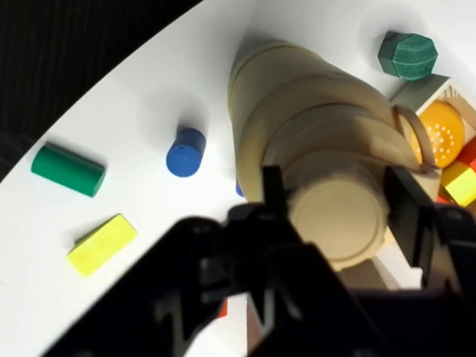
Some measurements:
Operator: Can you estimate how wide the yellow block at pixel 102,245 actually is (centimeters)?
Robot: approximately 3.3 cm
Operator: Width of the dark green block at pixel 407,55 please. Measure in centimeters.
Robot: approximately 5.0 cm
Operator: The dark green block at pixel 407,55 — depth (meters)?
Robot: approximately 0.370 m
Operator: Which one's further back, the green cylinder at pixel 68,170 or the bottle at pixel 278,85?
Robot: the green cylinder
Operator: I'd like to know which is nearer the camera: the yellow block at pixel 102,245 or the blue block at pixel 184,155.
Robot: the blue block
